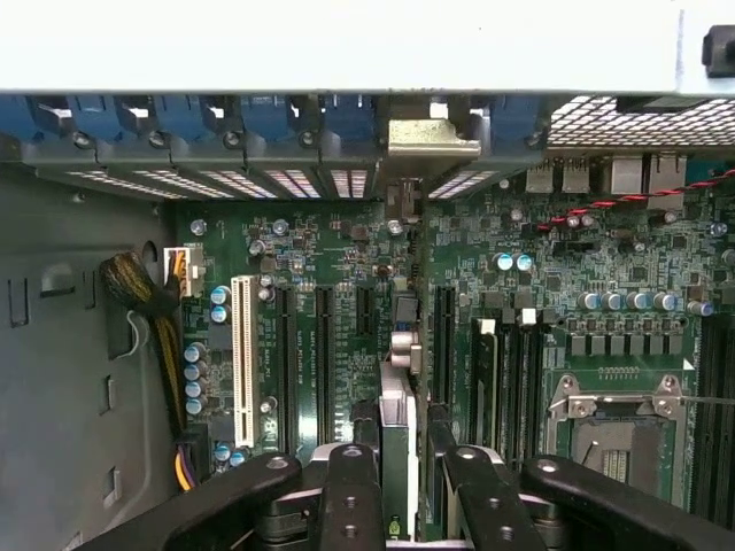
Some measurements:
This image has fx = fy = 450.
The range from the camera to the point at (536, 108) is 10.8 cm.
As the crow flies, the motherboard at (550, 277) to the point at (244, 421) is 17.4 cm.
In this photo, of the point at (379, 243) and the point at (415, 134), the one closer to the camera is the point at (415, 134).
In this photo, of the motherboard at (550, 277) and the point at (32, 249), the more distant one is the motherboard at (550, 277).
